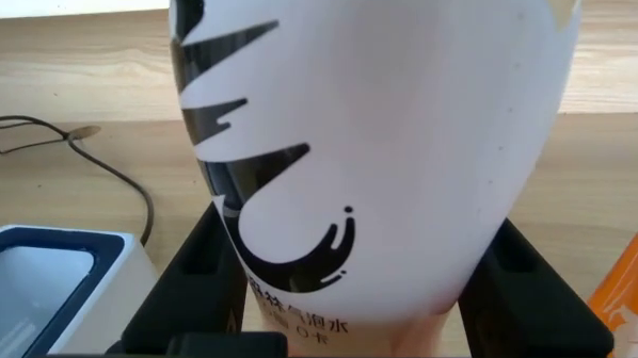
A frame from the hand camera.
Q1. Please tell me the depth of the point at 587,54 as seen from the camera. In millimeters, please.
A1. Depth: 407 mm.

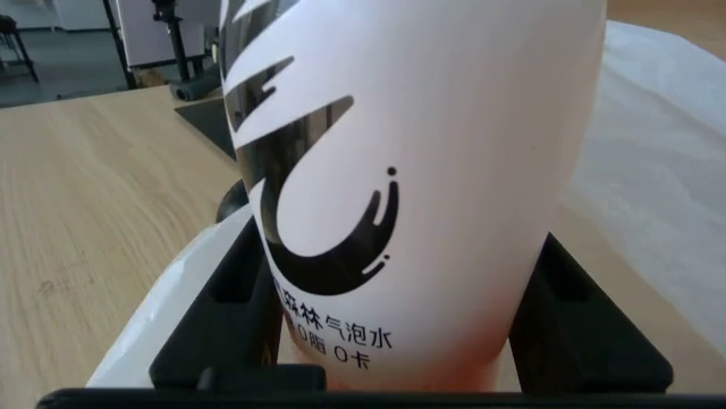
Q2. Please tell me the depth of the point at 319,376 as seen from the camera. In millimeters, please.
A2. Depth: 63 mm.

